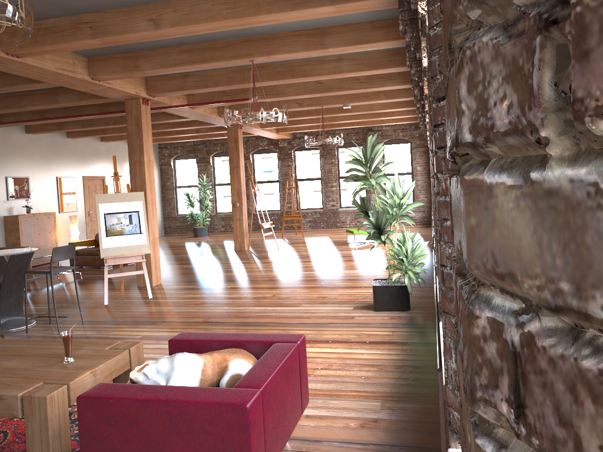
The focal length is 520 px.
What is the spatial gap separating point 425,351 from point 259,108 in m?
3.30

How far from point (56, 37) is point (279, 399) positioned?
14.9ft

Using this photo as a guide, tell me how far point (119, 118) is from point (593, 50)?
41.0 ft

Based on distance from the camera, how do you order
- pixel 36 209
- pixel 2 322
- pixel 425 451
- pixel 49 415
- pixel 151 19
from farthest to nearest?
pixel 36 209
pixel 2 322
pixel 151 19
pixel 425 451
pixel 49 415

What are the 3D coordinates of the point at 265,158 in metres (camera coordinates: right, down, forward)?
(-1.24, -1.50, 17.82)

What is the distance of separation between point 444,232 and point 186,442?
152cm

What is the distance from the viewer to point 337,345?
4914 millimetres

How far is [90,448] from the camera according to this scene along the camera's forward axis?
8.03ft

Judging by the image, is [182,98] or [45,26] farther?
[182,98]

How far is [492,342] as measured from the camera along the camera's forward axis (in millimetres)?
280

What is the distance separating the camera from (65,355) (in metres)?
3.25

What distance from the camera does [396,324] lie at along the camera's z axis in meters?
5.52

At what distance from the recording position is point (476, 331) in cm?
29

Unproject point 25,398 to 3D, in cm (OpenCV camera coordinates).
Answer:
(-140, 99, 263)

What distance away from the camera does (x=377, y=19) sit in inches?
237

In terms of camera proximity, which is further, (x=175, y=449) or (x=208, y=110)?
(x=208, y=110)

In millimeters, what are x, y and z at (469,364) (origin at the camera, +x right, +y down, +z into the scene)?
(99, 96, 308)

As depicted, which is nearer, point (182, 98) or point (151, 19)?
point (151, 19)

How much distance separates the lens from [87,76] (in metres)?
6.95

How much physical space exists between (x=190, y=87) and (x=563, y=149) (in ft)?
27.5

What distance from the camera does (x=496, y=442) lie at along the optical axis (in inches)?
11.4

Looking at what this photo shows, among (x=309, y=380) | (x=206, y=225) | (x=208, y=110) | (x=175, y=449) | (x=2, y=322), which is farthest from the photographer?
(x=206, y=225)

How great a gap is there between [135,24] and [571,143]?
5.52 metres
